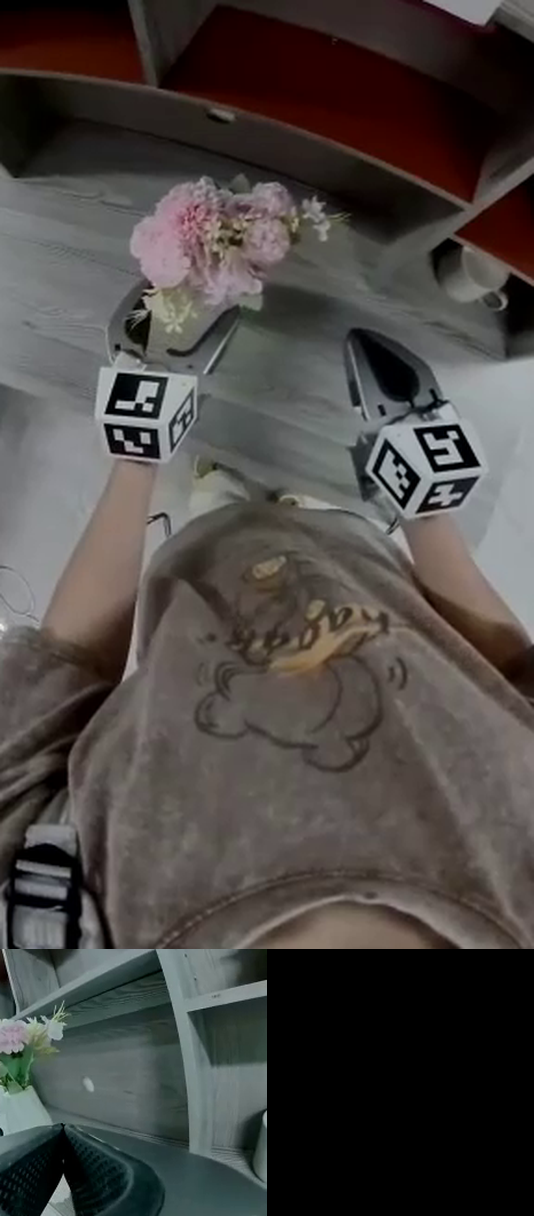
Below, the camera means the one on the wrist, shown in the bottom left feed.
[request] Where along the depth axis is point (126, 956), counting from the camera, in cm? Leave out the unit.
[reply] 16
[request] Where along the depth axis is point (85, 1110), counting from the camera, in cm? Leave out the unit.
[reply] 52
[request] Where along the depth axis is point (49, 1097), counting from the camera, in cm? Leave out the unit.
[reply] 60
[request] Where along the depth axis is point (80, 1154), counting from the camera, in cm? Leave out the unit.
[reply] 10
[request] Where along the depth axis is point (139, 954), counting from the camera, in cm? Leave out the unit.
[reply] 15
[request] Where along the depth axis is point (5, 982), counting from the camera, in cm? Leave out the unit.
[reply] 45
